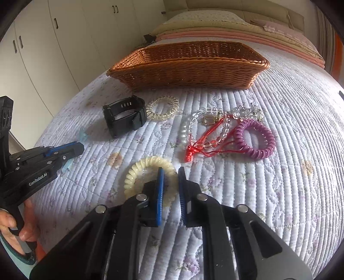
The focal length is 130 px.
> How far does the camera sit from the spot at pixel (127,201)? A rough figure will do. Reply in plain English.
The picture puts the spot at pixel (127,201) at a depth of 75 millimetres.
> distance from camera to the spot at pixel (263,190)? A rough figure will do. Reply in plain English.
Along the camera's viewing axis, the spot at pixel (263,190) is 96 millimetres out.
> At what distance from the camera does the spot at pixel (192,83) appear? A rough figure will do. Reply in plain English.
The estimated depth of the spot at pixel (192,83) from the camera is 215 millimetres.
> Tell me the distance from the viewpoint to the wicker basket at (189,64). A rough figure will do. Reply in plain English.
The wicker basket at (189,64) lies at roughly 162 millimetres from the camera.
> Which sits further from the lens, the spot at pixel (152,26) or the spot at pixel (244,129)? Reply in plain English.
Between the spot at pixel (152,26) and the spot at pixel (244,129), the one that lies farther from the camera is the spot at pixel (152,26).
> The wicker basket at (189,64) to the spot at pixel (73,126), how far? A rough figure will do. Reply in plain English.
Taking depth into account, the wicker basket at (189,64) and the spot at pixel (73,126) are 248 millimetres apart.
